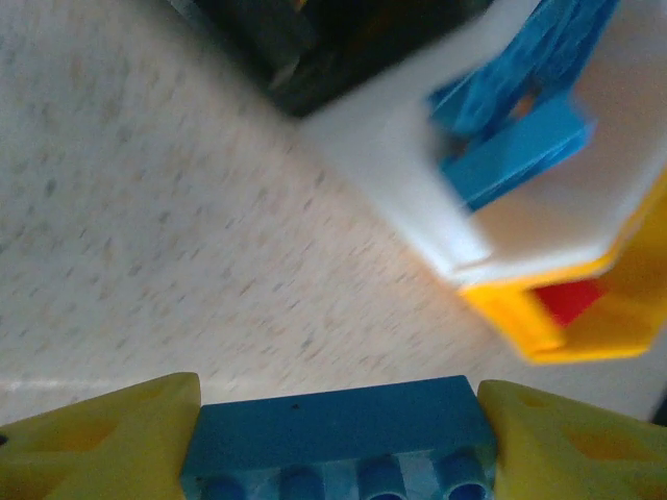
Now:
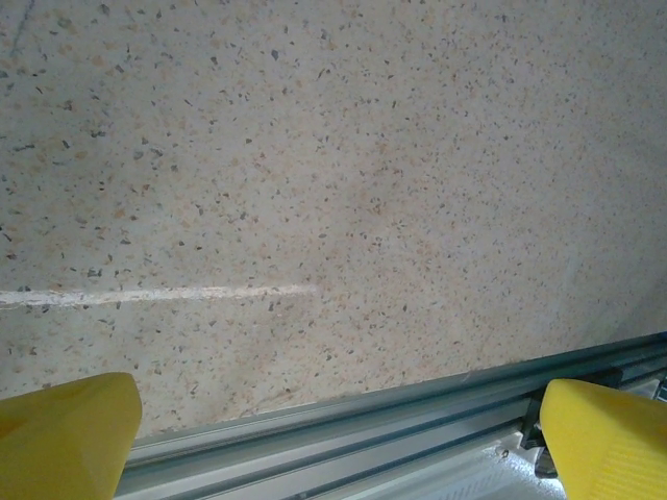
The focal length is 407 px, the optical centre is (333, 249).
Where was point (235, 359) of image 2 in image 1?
out of view
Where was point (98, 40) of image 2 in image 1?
out of view
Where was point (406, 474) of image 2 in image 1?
out of view
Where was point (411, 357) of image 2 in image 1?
out of view
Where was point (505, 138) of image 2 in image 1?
out of view
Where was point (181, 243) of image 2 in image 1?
out of view
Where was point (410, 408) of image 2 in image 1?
out of view
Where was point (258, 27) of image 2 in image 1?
out of view
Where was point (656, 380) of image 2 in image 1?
out of view
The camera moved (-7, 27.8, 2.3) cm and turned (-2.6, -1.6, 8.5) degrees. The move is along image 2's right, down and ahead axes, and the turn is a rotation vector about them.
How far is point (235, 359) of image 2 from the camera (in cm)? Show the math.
In image 1: out of view, so can't triangulate
Depth ~ 21.7 cm
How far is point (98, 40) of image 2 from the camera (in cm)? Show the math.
In image 1: out of view, so can't triangulate
Depth ~ 14.6 cm
